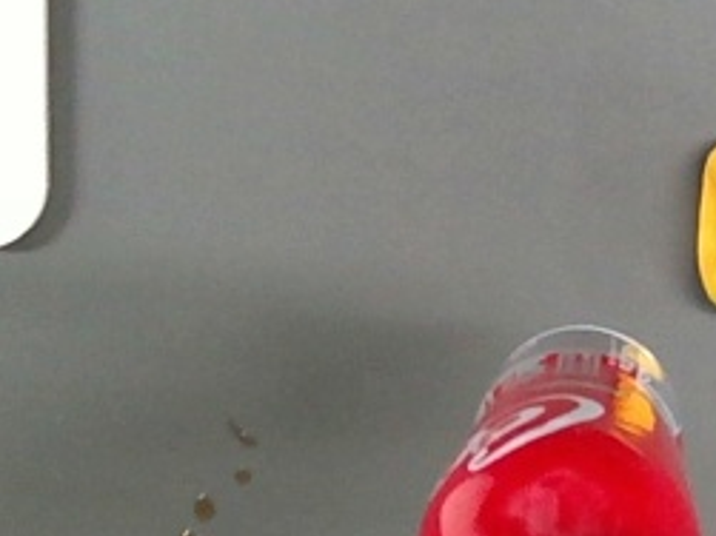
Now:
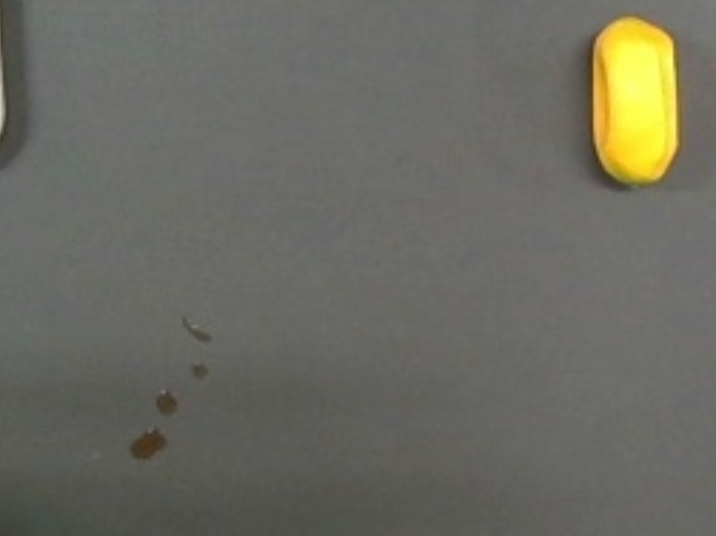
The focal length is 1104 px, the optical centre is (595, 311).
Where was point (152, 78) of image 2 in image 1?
[212, 160]
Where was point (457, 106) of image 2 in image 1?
[547, 212]
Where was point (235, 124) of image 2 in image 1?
[300, 215]
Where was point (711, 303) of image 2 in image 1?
out of view
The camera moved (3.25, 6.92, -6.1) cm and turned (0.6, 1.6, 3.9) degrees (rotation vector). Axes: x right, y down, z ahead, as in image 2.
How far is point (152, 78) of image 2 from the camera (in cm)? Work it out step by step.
Same point in image 1: (212, 160)
Lens distortion: small
Without the rotation = (212, 160) rotated by (-0.6, -1.6, -3.9) degrees = (169, 198)
Parallax in y = 198 − 78 = 120 px
Pixels from centre = 198 − 311 = -113 px
Depth = (focal length × move down − pixels from centre × move ahead) ÷ parallax = (1104 × 6.92 − (-113) × (-6.1)) ÷ 120 = (7639.68 − 689.3) ÷ 120 = 6950.38 ÷ 120 = 57.9 cm
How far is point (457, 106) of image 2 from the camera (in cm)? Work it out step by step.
Same point in image 1: (547, 212)
Lens distortion: small
Without the rotation = (547, 212) rotated by (-0.6, -1.6, -3.9) degrees = (510, 228)
Parallax in y = 228 − 106 = 122 px
Pixels from centre = 228 − 311 = -83 px
Depth = (focal length × move down − pixels from centre × move ahead) ÷ parallax = (1104 × 6.92 − (-83) × (-6.1)) ÷ 122 = (7639.68 − 506.3) ÷ 122 = 7133.38 ÷ 122 = 58.5 cm
